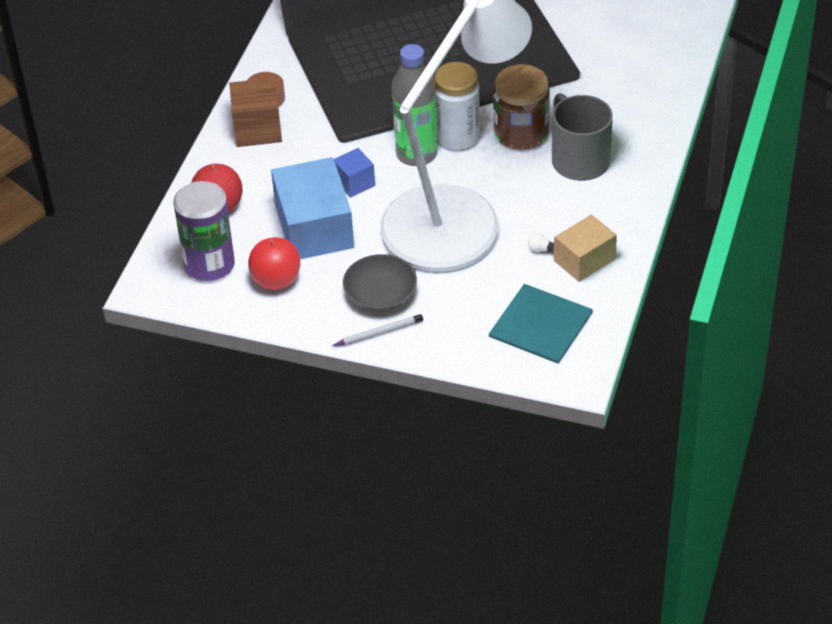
The tile at (x=541, y=323) is at a depth of 2.52m.
From the viewpoint of this photo, the bowl at (x=380, y=282) is 2.58m away.
Between the spot at pixel (x=737, y=562) and the spot at pixel (x=237, y=104), the one closer to the camera is the spot at pixel (x=237, y=104).
Of the spot at pixel (x=121, y=562) and the jar at (x=521, y=107), the one farther from the camera is the spot at pixel (x=121, y=562).
In this photo, of the spot at pixel (x=680, y=133) and the spot at pixel (x=85, y=520), the one closer to the camera is the spot at pixel (x=680, y=133).
